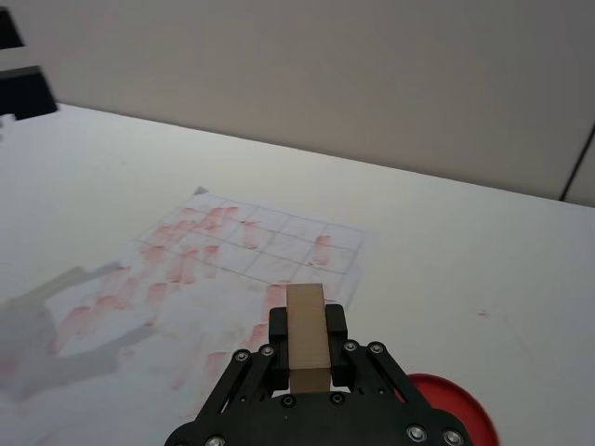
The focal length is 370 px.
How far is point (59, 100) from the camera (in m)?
0.69
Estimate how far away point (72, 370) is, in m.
0.23
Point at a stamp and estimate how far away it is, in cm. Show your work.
Location: (307, 343)
Edges: (288, 338), (328, 337)
Apparent span = √((328 - 288)² + (338 - 337)²) = 40 px
Actual span ≈ 1.7 cm
Distance = focal length × actual span / apparent span = 370 × 1.7 / 40 = 15.7 cm
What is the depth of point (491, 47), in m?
0.36
